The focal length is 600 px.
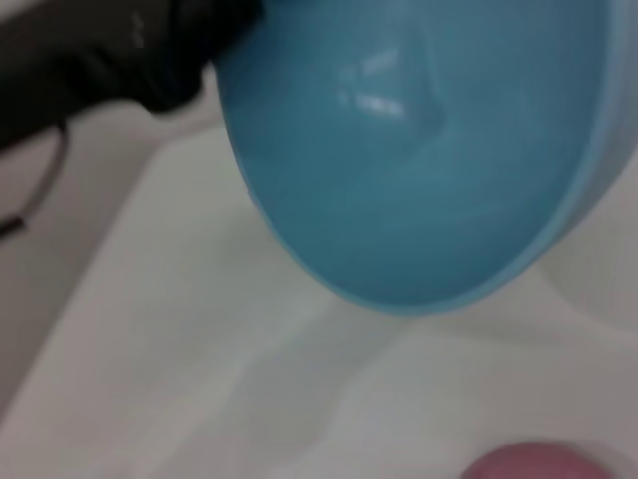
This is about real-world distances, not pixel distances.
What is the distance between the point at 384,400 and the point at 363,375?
22mm

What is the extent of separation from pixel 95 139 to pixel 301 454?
57.9cm

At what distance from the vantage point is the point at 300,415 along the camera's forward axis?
13.76 inches

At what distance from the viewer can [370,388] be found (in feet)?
1.068

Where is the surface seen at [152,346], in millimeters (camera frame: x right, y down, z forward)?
(-144, 88, 503)

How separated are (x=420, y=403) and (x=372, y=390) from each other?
3.2 centimetres

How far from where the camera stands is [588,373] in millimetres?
252

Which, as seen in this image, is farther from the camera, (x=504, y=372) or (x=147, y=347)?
(x=147, y=347)

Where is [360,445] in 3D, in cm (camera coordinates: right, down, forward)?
(1.8, 10.5, 31.2)

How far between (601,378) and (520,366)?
0.036m

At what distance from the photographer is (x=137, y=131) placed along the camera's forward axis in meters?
0.740

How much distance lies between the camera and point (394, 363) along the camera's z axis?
323mm

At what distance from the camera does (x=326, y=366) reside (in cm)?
35.5

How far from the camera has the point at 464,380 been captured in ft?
0.952

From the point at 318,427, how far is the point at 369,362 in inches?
1.80

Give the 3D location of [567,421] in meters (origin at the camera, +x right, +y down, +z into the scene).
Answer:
(0.099, 0.074, 0.248)

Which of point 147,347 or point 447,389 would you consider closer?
point 447,389

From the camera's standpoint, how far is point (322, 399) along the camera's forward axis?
34.5 cm

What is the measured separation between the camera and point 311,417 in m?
0.343

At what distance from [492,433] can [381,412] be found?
0.211 feet
